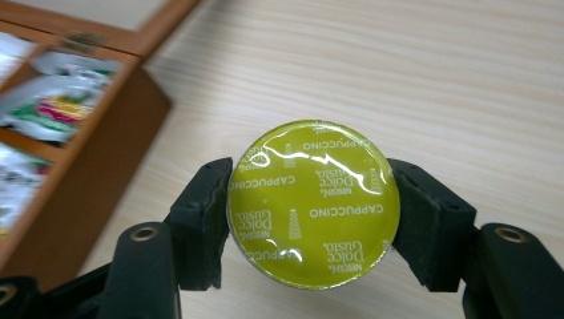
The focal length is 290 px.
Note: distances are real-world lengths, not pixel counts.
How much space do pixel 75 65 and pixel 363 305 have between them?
0.212m

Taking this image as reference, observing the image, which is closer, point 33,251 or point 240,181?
point 240,181

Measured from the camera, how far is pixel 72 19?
0.185 m

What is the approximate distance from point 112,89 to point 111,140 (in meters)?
0.028

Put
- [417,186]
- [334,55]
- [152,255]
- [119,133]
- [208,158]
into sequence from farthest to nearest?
[334,55] → [208,158] → [119,133] → [417,186] → [152,255]

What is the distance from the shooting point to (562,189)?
0.160 m

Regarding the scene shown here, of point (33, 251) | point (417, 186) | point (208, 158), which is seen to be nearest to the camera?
point (417, 186)

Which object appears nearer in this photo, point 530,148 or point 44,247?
point 44,247

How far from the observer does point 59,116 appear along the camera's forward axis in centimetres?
15.6

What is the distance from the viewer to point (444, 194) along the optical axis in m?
0.073

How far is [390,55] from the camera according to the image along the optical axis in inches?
8.12

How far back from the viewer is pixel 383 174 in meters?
0.082

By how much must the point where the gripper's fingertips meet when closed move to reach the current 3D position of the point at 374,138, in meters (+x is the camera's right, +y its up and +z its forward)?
(0.050, 0.019, 0.071)

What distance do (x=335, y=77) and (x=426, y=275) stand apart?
0.516ft

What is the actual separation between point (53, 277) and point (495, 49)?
1.004ft

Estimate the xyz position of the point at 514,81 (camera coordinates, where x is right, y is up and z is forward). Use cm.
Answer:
(15.2, 5.1, 18.8)

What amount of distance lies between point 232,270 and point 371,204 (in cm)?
11.2

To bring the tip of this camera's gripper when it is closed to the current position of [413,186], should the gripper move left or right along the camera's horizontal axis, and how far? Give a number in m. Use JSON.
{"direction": "right", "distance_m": 0.027}

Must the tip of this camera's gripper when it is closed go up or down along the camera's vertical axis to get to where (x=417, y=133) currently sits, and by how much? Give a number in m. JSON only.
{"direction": "up", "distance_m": 0.023}

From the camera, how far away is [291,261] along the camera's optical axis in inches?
3.08

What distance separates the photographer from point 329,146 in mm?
80

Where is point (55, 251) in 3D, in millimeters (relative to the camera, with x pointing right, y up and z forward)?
(-117, -48, 148)

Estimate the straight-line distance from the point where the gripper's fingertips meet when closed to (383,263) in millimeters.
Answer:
81

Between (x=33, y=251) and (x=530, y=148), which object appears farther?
(x=530, y=148)

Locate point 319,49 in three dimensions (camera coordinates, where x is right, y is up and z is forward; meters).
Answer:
(0.029, 0.081, 0.215)

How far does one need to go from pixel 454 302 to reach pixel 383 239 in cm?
9.9

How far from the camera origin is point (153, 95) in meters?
0.184
